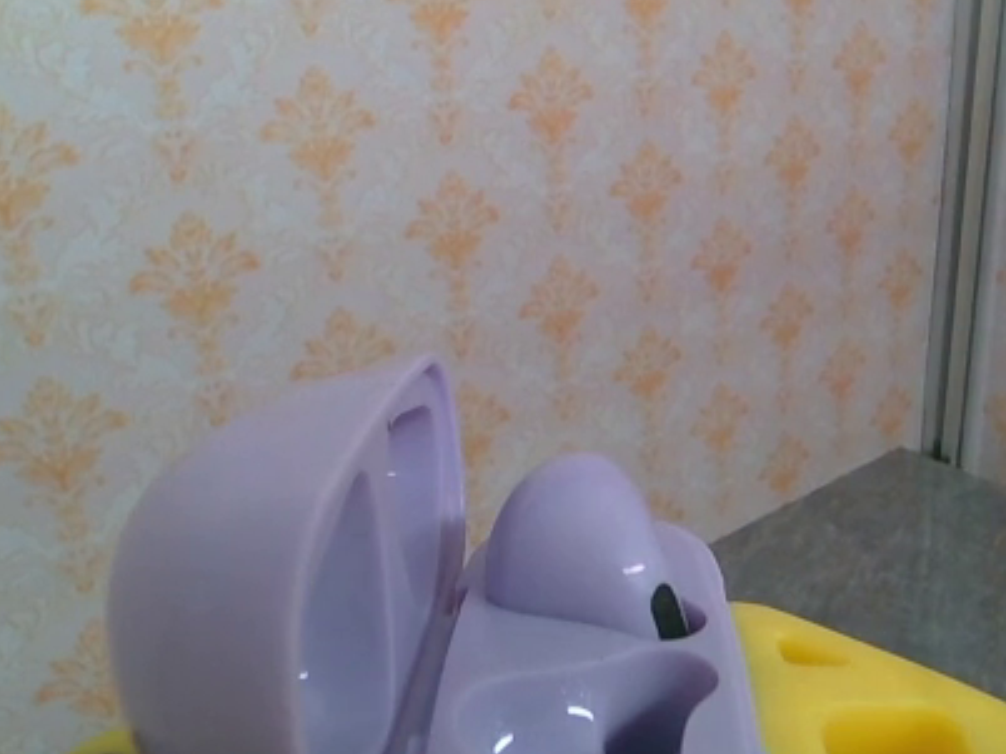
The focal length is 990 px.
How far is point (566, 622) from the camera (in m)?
0.070
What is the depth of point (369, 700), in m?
0.060
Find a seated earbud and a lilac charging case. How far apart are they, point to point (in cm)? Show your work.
Seated earbud: pixel (571, 554), depth ≈ 7.0 cm
Lilac charging case: pixel (504, 717), depth ≈ 6.3 cm
Offset across the image ≈ 1.0 cm
Depth offset = 7.0 - 6.3 = 0.7 cm
Distance = √(offset across the image² + depth offset²) = √(1.0² + 0.7²) = 1.2 cm
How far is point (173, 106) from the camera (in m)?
0.444
